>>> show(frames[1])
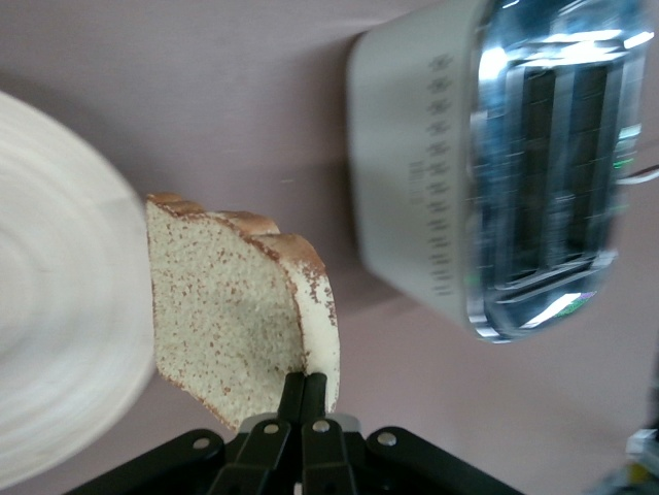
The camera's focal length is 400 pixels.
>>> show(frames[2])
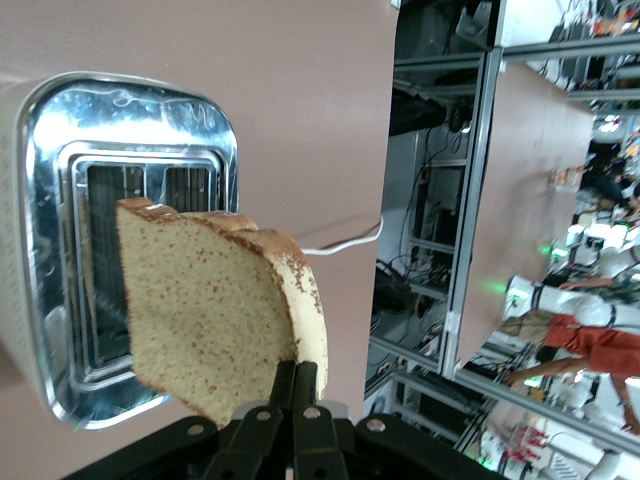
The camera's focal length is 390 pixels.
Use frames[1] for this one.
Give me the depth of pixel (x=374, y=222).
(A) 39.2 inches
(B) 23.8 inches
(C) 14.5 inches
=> C
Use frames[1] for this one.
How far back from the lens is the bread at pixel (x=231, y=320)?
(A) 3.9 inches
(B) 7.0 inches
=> B
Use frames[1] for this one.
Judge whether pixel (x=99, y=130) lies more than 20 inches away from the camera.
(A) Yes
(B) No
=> B
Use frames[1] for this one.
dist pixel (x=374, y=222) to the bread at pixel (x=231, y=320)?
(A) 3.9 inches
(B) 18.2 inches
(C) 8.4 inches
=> C
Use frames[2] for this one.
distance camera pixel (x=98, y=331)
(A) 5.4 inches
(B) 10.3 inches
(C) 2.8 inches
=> B
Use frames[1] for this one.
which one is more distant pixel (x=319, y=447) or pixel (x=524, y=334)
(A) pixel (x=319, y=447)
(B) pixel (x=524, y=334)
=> B
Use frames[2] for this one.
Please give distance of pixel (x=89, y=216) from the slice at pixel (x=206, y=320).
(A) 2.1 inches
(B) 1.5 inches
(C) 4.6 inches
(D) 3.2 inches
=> C
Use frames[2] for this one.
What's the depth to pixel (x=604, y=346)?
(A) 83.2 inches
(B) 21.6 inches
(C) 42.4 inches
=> A
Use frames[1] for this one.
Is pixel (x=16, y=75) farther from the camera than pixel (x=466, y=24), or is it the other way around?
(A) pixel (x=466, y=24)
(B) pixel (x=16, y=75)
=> B
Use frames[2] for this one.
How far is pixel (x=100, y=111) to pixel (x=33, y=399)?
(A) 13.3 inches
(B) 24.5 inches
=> A
